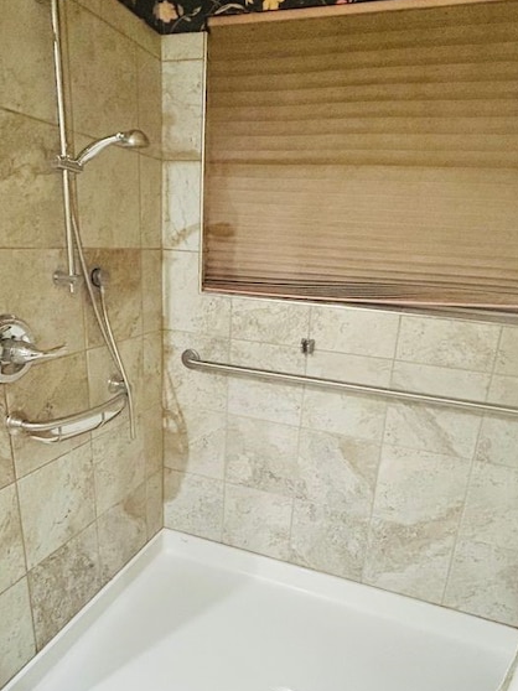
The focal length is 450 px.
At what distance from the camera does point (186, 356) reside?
5.29ft

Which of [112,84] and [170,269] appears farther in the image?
[170,269]

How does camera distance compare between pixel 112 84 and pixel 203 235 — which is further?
pixel 203 235

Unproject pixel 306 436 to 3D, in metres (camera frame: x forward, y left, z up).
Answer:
(1.54, -0.17, -0.33)

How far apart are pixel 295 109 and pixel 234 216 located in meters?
0.35

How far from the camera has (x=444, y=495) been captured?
139 centimetres

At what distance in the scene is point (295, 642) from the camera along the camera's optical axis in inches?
55.5

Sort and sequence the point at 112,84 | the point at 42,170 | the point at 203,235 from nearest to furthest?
the point at 42,170, the point at 112,84, the point at 203,235

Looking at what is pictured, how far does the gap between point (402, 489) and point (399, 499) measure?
0.12ft

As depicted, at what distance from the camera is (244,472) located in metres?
1.65

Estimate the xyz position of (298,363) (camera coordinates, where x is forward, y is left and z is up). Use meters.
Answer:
(1.50, -0.13, -0.07)

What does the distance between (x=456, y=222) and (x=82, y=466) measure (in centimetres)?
129

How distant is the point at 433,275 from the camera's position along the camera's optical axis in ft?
4.35

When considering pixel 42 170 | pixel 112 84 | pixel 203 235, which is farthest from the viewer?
pixel 203 235

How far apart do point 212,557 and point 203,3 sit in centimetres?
188

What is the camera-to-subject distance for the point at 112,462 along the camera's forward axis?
1448 millimetres

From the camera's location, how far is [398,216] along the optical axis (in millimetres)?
1334

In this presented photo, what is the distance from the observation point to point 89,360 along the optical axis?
132 cm

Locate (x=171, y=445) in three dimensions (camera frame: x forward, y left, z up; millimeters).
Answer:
(1742, 343, -402)

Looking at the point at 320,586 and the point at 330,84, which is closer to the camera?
the point at 330,84

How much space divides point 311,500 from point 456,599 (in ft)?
1.94

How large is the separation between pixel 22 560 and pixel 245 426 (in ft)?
2.59

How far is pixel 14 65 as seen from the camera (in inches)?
40.2
